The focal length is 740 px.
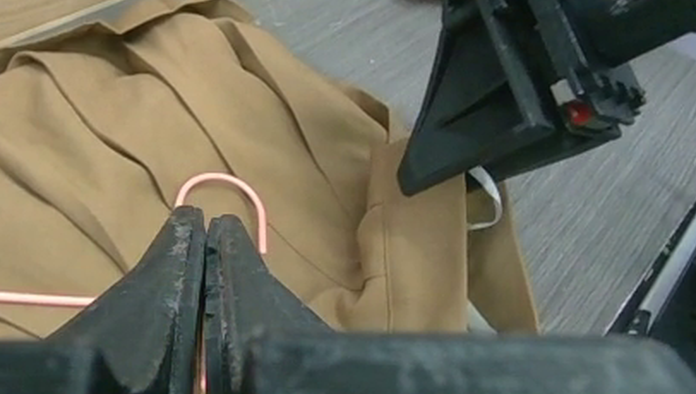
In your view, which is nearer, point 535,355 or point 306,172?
point 535,355

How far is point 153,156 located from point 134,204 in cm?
3.6

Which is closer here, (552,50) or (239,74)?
(552,50)

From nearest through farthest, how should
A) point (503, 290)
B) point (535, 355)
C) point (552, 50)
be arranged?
point (535, 355)
point (552, 50)
point (503, 290)

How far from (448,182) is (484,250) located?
51 mm

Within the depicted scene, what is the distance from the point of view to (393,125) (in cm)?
49.2

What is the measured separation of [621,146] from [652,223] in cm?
7.8

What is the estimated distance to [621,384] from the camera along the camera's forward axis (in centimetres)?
3.8

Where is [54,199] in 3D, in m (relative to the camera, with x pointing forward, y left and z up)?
(0.362, 0.151, -0.002)

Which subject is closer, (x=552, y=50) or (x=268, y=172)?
(x=552, y=50)

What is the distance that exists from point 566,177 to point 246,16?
0.818ft

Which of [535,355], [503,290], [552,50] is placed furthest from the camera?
[503,290]

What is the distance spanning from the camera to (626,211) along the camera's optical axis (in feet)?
1.758

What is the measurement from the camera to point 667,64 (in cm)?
69.6

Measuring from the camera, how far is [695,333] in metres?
0.460

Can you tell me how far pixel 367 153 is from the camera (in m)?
0.470

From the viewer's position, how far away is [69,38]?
456 millimetres

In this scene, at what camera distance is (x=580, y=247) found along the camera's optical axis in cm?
49.9

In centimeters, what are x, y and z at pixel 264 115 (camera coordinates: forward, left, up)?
(45.5, 5.2, 5.0)

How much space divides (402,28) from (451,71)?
0.301 metres

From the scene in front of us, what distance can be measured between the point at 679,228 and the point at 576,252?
90 mm

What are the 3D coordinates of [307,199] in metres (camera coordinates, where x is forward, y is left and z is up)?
(0.441, 0.025, -0.001)

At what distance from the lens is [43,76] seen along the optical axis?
0.418 meters
